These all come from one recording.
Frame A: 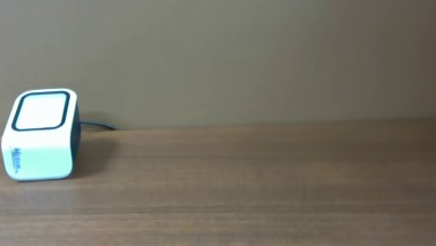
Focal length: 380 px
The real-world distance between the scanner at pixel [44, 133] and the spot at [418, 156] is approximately 50 centimetres.
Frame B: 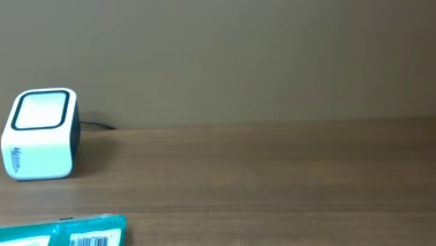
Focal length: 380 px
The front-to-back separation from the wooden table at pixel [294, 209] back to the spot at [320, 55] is 19 centimetres.
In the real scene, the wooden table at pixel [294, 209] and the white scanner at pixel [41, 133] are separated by 32 centimetres, point to point.
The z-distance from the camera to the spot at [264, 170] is 50 centimetres.
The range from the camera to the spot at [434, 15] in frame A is 60 centimetres.
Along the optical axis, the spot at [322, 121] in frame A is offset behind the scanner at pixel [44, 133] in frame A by 20 centimetres.
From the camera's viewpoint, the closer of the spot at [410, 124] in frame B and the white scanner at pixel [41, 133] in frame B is the white scanner at pixel [41, 133] in frame B.
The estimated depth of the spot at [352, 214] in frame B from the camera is 42 centimetres.
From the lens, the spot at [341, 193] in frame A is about 45 centimetres away.
